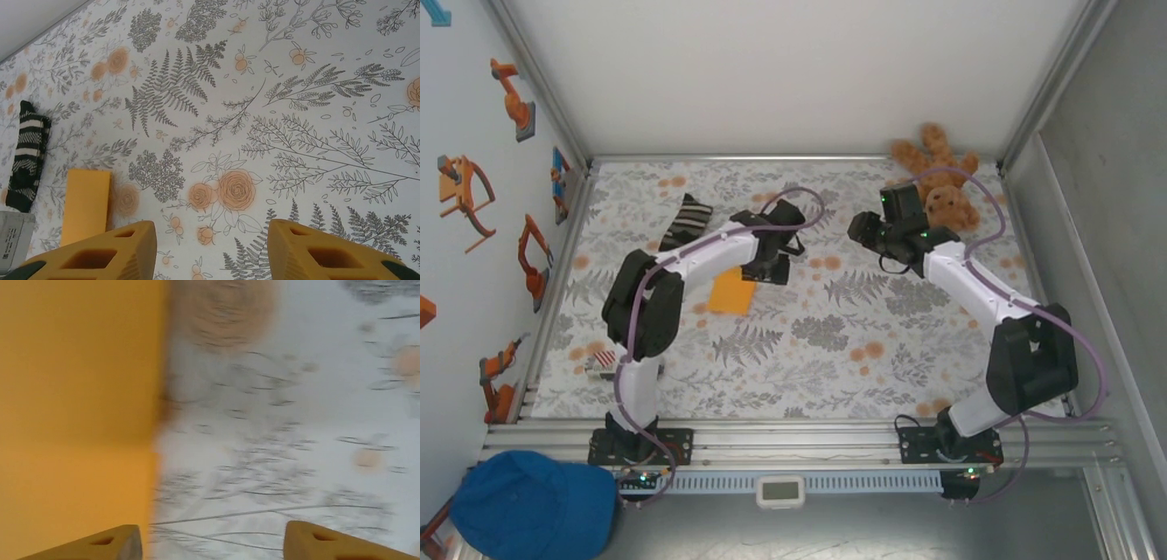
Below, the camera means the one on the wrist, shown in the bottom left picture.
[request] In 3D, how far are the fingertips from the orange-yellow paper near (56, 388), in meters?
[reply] I'd put it at 0.093 meters.
